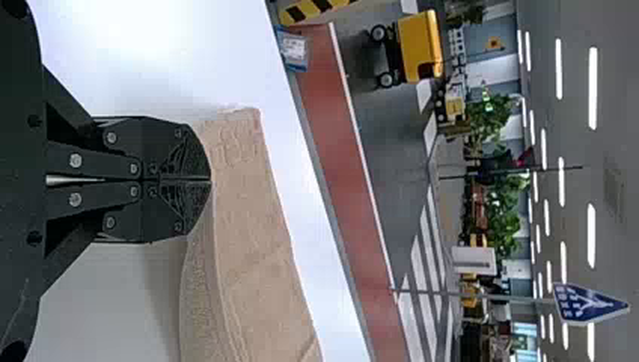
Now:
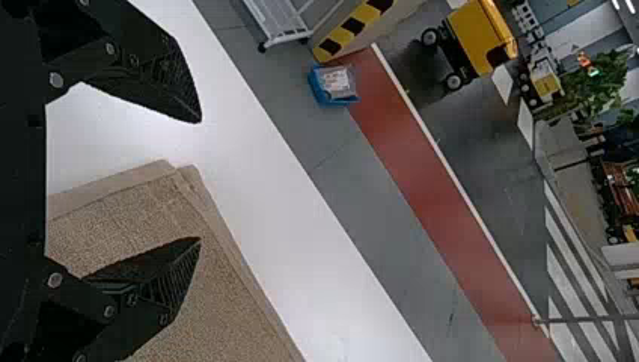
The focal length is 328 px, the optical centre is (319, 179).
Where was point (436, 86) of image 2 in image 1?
[371, 79]
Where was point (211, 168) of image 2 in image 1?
[262, 111]
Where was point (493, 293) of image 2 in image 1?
[367, 262]
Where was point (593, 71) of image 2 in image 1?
[489, 107]
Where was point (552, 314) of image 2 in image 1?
[403, 286]
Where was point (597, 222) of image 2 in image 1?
[455, 227]
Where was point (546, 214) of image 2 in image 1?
[422, 213]
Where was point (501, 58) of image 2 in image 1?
[428, 73]
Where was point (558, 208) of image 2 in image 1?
[432, 210]
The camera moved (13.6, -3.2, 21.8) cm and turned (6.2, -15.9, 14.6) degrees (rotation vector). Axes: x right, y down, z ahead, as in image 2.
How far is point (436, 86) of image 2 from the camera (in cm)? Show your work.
Match in image 1: (371, 79)
Lens distortion: small
With the camera's turn undone = (371, 79) rotated by (-6.2, 15.9, -14.6) degrees = (442, 88)
Disparity in x = 442 − 436 = 6 px, too small to triangulate
Depth ≈ 343.2 cm
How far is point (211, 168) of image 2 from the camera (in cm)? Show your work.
Match in image 1: (262, 111)
Lens distortion: small
With the camera's turn undone = (262, 111) rotated by (-6.2, 15.9, -14.6) degrees = (343, 153)
Disparity in x = 343 − 211 = 132 px
Pixels from centre = 343 − 319 = 24 px
Depth = (focal length × move right − pixels from centre × move ahead) ÷ disparity = (328 × 13.6 − 24 × 21.8) ÷ 132 = (4460.8 − 523.2) ÷ 132 = 3937.6 ÷ 132 = 29.8 cm
